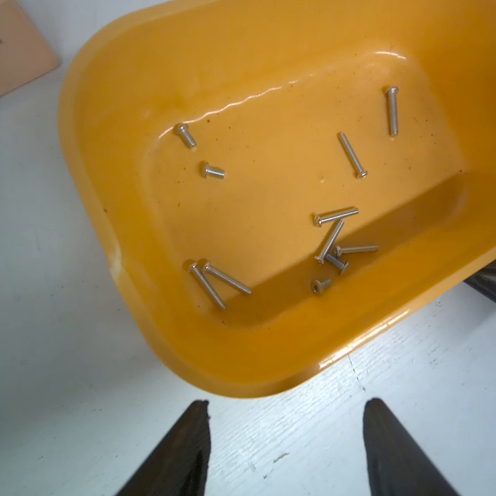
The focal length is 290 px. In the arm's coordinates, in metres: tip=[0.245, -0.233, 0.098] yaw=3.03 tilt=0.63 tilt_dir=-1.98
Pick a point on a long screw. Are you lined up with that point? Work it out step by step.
Long screw: at (211, 269)
Where the gripper would land, going straight down: (278, 388)
Offset right in the image ≈ -0.032 m
Offset up in the image ≈ 0.050 m
Image right, in the arm's axes = (cos(yaw), sin(yaw)) = (cos(3.03), sin(3.03)) = (-0.994, 0.111)
Image up, in the arm's axes = (-sin(yaw), cos(yaw)) = (-0.111, -0.994)
Move = offset right × image right + offset up × image up = -0.032 × (-0.994, 0.111) + 0.050 × (-0.111, -0.994) = (0.026, -0.053) m
Target = tip + move = (0.245, -0.233) + (0.026, -0.053) = (0.271, -0.286) m
Length of the move = √(0.026² + (-0.053)²) = 0.059 m
Lined up (within 0.02 m)? 0.059 ≥ 0.02, so no
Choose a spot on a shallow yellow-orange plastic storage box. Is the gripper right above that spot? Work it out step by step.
Shallow yellow-orange plastic storage box: at (273, 75)
Where the gripper would land, going straight down: (278, 388)
Offset right in the image ≈ 0.005 m
Offset up in the image ≈ 0.172 m
Image right, in the arm's axes = (cos(yaw), sin(yaw)) = (cos(3.03), sin(3.03)) = (-0.994, 0.111)
Image up, in the arm's axes = (-sin(yaw), cos(yaw)) = (-0.111, -0.994)
Move = offset right × image right + offset up × image up = 0.005 × (-0.994, 0.111) + 0.172 × (-0.111, -0.994) = (-0.024, -0.170) m
Target = tip + move = (0.245, -0.233) + (-0.024, -0.170) = (0.221, -0.403) m
Length of the move = √((-0.024)² + (-0.170)²) = 0.172 m
Lined up (within 0.02 m)? 0.172 ≥ 0.02, so no
